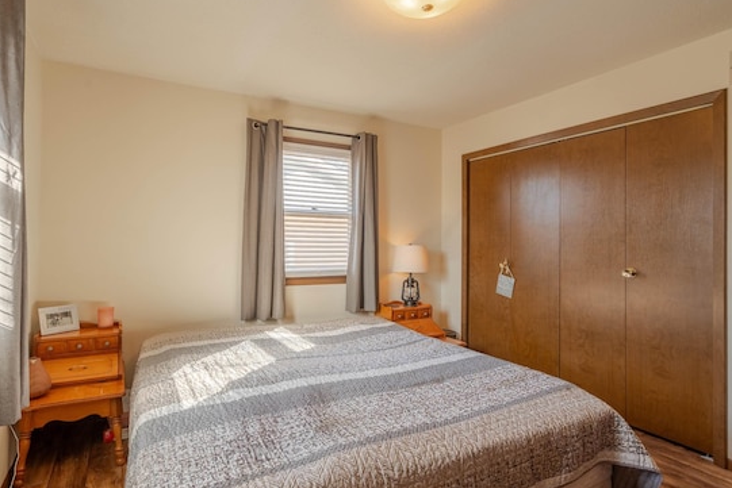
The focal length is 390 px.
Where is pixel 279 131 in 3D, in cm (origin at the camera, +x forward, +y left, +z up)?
(312, 71, 90)

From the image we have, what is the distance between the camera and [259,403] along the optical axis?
5.00 feet

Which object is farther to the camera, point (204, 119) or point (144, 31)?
point (204, 119)

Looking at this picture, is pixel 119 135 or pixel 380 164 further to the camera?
pixel 380 164

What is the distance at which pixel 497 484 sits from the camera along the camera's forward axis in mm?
1316

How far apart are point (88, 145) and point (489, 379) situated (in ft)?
9.55

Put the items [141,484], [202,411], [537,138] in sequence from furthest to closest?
[537,138], [202,411], [141,484]

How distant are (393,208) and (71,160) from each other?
2613 mm

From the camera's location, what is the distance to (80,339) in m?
2.30

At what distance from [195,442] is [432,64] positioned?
2.52m

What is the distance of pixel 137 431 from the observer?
4.26 ft

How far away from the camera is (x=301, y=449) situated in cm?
121

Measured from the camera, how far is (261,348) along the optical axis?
7.61 feet

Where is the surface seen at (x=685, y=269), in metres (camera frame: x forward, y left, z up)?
(2.48, -1.93, -0.16)

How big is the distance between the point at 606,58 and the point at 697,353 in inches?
75.0

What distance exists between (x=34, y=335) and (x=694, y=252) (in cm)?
406

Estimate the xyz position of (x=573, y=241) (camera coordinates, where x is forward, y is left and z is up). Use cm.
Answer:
(303, -155, 2)

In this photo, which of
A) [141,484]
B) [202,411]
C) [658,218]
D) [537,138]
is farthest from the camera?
[537,138]

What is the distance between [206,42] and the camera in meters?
2.30

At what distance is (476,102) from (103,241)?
3.10 meters

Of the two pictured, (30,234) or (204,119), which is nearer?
(30,234)

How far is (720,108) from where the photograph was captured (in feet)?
7.67

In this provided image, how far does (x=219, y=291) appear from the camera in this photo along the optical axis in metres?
3.00
